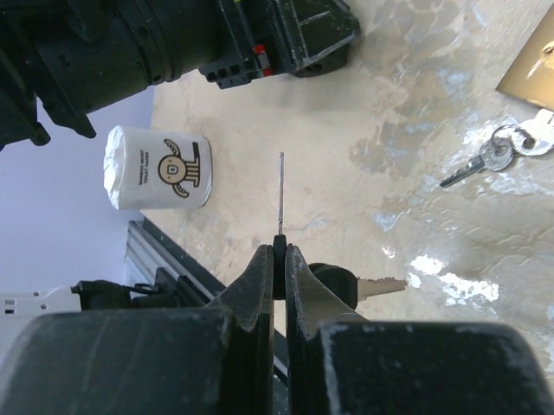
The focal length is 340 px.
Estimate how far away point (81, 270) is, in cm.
68.4
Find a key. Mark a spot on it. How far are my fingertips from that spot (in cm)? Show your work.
Where the fingertips would meet: pixel (280, 253), depth ≈ 14.9 cm
Key: pixel (533, 134), depth ≈ 17.3 cm
Forward = object depth - fingertip depth = 17.3 - 14.9 = 2.4 cm
Right of the fingertips ≈ 13.0 cm
Down from the fingertips ≈ -5.8 cm
Distance = sqrt(forward^2 + right^2 + down^2) = sqrt(2.4^2 + 13.0^2 + (-5.8)^2) = 14.4 cm
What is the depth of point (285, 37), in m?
0.207
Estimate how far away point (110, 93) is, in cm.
20.1
